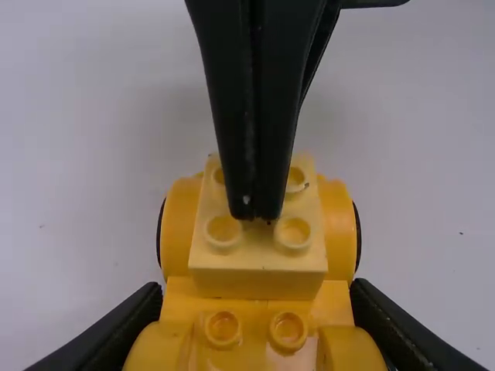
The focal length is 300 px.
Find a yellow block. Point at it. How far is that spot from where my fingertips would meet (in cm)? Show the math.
Where the fingertips would meet: at (255, 297), depth ≈ 9.5 cm
Yellow block: at (255, 259), depth ≈ 7.1 cm
Forward = object depth - fingertip depth = 7.1 - 9.5 = -2.4 cm
Right of the fingertips ≈ 0.0 cm
Down from the fingertips ≈ -1.8 cm
Total distance = √(forward² + right² + down²) = √((-2.4)² + 0.0² + (-1.8)²) = 3.0 cm
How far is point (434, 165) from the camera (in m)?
0.138
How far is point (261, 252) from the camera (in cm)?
7.2
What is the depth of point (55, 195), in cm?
12.6
